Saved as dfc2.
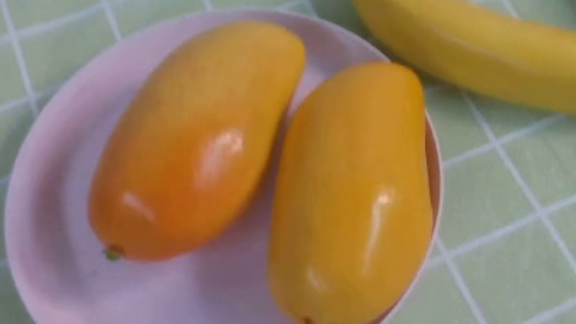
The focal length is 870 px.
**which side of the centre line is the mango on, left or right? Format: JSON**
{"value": "left"}

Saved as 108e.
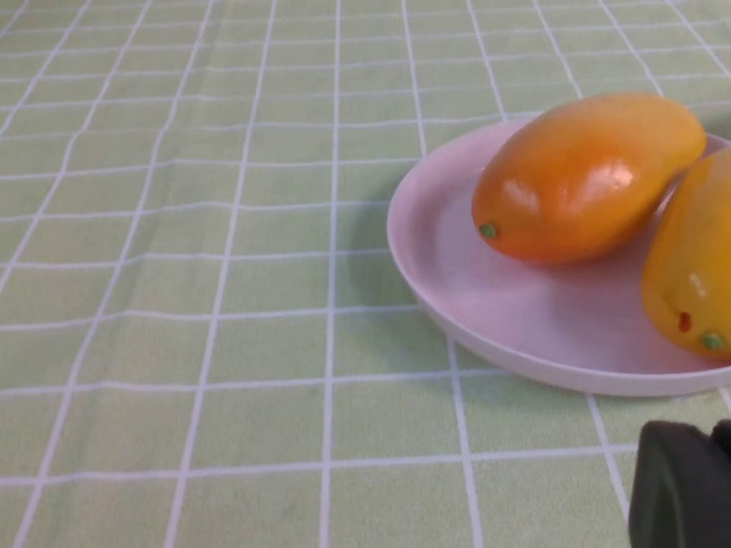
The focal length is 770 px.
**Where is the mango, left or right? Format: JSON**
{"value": "right"}

